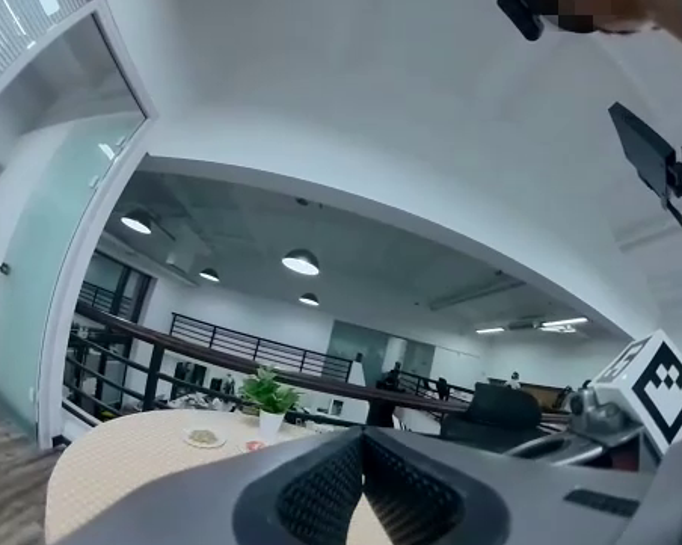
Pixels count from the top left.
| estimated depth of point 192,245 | 4.6 m |
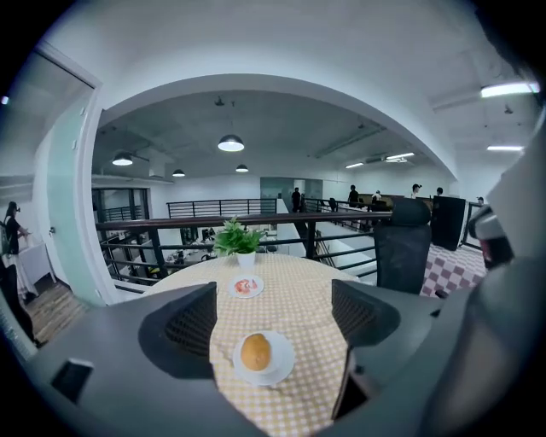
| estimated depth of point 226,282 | 0.5 m |
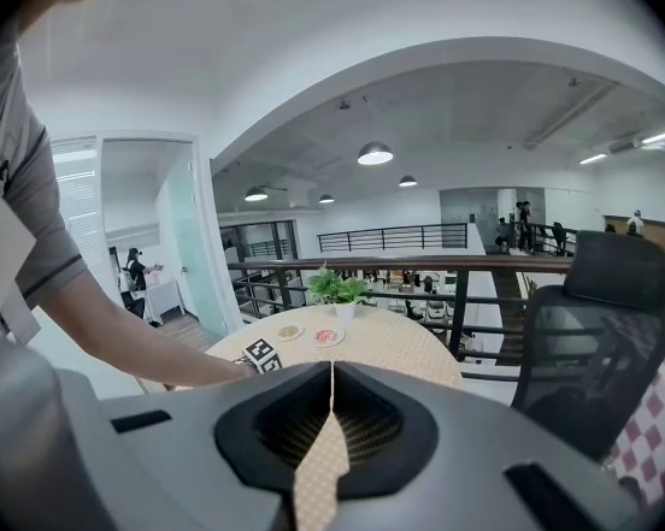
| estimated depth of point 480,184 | 4.1 m |
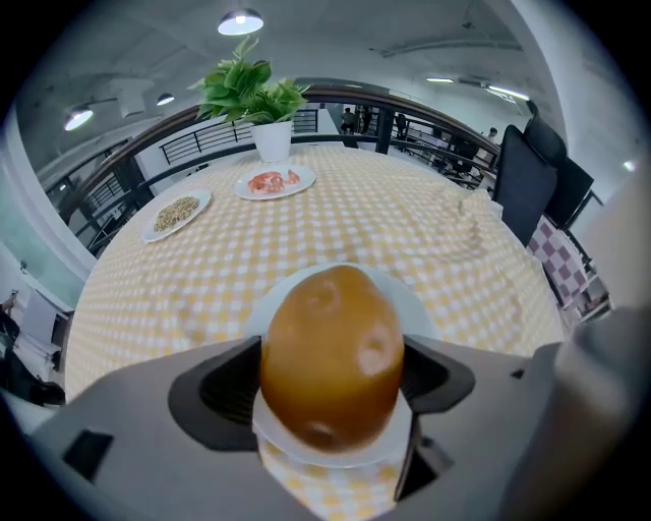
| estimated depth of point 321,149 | 0.5 m |
